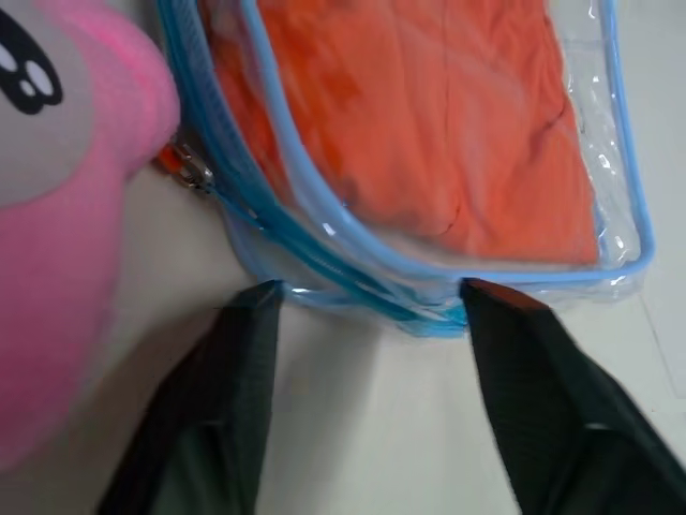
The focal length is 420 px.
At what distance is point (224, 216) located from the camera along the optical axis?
0.110 metres

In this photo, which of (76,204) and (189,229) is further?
(189,229)

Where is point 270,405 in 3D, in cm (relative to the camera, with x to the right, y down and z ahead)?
(-1.4, 3.1, 9.0)

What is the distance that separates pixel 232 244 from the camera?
0.109 m

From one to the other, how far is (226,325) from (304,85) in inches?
2.39

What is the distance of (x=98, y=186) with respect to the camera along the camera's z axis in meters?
0.069

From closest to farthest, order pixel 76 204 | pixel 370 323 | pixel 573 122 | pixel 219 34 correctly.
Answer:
pixel 76 204, pixel 219 34, pixel 370 323, pixel 573 122

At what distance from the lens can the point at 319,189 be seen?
97 millimetres

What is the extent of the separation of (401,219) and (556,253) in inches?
3.01

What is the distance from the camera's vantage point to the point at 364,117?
0.347ft

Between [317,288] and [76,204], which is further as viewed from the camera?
[317,288]

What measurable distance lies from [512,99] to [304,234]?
0.105 m

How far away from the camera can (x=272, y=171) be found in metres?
0.101

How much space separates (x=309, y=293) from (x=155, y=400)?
5.4 centimetres

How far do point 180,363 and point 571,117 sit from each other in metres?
0.186

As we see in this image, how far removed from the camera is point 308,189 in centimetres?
9.8

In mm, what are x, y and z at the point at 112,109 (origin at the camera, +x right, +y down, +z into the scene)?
(-40, -26, 74)

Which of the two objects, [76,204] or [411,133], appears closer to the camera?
[76,204]

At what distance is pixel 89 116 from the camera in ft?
0.224

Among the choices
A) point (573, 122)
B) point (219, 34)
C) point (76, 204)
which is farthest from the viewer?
point (573, 122)

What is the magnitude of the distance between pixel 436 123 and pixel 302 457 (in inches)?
3.80

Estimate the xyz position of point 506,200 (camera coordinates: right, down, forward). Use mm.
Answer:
(58, -19, 145)

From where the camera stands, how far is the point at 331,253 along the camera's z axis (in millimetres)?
112
